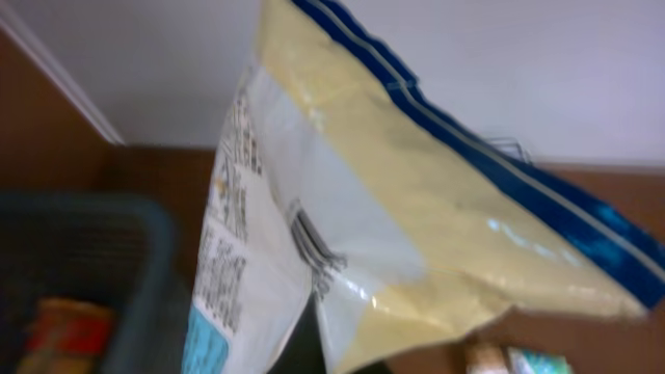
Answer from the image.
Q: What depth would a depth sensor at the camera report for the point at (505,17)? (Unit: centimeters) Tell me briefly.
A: Maybe 46 centimeters.
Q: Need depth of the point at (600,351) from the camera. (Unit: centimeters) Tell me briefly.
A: Close to 50 centimeters.
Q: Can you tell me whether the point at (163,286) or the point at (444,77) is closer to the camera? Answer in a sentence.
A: It looks like the point at (163,286) is nearer.
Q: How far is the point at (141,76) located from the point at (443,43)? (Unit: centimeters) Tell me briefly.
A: About 53 centimeters.
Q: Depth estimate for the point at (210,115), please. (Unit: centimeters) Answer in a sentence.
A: That's 68 centimeters.
